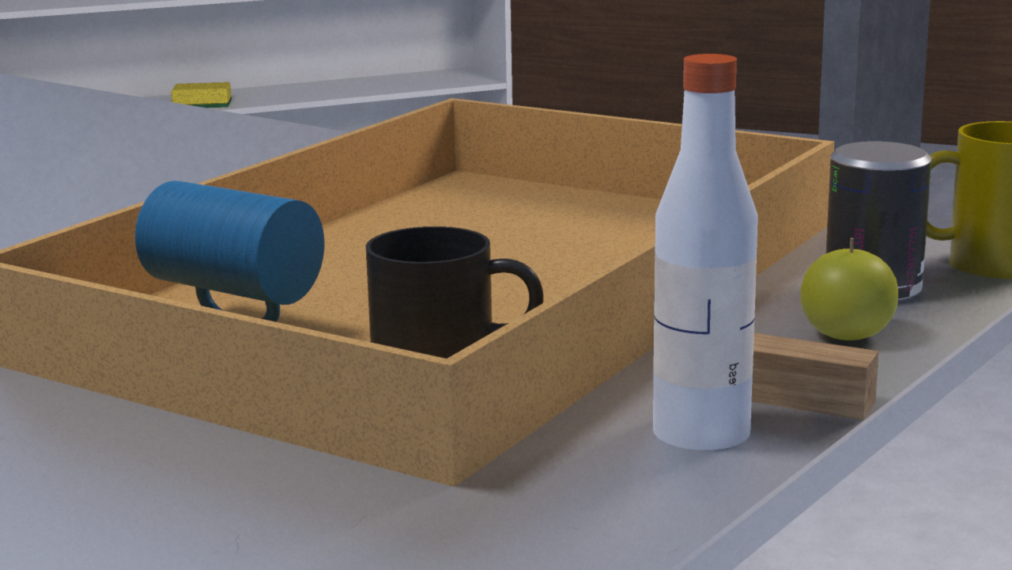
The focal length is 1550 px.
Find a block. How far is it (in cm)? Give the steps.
Pixel: (814, 376)
Endpoints: (808, 410), (818, 342)
Size in the image = √((818 - 808)² + (410 - 342)²) = 69 px
Actual size ≈ 4.4 cm
Distance from the camera = focal length × actual size / size in the image = 1550 × 4.4 / 69 = 98.8 cm
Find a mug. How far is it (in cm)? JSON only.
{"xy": [436, 290], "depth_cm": 102.6}
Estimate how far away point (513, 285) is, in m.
1.22
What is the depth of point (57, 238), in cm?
112.7
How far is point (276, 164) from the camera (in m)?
1.32
